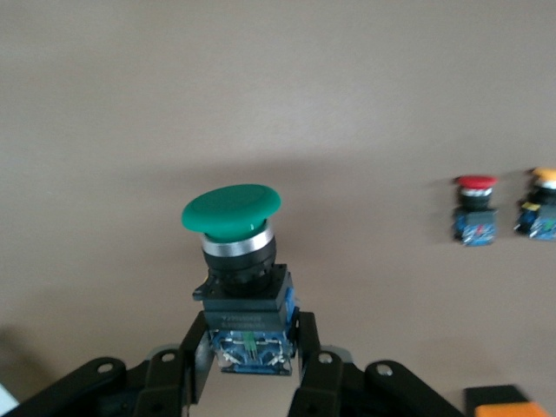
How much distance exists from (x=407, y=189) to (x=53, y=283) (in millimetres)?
454

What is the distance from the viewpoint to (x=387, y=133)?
386mm

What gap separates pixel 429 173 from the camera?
0.395m

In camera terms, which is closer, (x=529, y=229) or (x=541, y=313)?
(x=529, y=229)

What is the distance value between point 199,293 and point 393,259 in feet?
1.073

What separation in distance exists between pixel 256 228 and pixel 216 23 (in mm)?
317

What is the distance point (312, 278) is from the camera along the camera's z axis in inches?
16.58

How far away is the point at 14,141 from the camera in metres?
0.387

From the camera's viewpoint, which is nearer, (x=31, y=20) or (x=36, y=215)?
(x=31, y=20)

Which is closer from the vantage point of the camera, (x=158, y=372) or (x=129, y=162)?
(x=158, y=372)

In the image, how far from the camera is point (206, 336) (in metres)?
0.142

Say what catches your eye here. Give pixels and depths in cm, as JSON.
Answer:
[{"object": "button", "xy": [241, 287], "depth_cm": 13.6}]

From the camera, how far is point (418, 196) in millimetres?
401

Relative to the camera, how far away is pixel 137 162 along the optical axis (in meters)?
0.392

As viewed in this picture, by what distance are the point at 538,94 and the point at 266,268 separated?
0.412 metres

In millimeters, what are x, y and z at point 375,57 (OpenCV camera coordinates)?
(106, -168, 370)

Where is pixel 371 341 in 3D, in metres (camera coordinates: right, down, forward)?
(0.120, 0.173, 0.439)

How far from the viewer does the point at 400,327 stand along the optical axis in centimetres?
43.5
